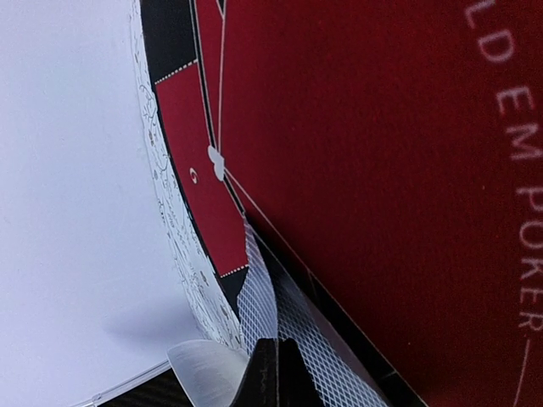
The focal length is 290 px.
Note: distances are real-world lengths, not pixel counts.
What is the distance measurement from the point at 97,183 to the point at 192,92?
0.781ft

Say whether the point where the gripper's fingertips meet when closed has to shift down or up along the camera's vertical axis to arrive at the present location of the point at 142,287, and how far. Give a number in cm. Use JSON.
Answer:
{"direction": "down", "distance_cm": 8.8}

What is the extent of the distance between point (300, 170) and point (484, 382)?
0.070m

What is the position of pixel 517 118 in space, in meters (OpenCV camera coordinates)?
(0.033, -0.011, 0.028)

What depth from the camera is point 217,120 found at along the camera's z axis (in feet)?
0.356

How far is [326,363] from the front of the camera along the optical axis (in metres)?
0.090

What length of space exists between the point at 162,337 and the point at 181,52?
0.600m

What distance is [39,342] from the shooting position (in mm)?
348

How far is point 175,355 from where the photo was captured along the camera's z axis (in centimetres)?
20.7

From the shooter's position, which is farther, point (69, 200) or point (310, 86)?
point (69, 200)

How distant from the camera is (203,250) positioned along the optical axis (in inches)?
8.96

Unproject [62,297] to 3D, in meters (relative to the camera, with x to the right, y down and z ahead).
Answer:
(-0.315, 0.142, 0.338)

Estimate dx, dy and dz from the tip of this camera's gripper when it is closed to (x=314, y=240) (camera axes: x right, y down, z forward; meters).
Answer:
(0.010, -0.041, -0.012)

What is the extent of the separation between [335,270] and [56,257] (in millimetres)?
378

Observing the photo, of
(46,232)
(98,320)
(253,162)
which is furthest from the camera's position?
(98,320)

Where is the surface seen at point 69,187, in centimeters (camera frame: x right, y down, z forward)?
(-22.8, -1.6, 27.0)

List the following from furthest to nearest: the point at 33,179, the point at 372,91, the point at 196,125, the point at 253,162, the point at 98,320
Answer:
1. the point at 98,320
2. the point at 33,179
3. the point at 196,125
4. the point at 253,162
5. the point at 372,91

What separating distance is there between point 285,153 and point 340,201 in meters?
0.022

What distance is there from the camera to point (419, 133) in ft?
0.142

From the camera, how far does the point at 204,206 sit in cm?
16.7

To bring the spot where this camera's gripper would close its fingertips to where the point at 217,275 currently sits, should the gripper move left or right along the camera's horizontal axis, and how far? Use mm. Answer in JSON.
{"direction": "left", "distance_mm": 41}

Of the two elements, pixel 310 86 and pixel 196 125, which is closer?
pixel 310 86

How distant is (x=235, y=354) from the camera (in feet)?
0.751

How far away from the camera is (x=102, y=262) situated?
0.355 metres

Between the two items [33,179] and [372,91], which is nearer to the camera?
[372,91]

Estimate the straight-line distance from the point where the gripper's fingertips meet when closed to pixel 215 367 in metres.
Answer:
0.144

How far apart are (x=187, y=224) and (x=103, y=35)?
197mm
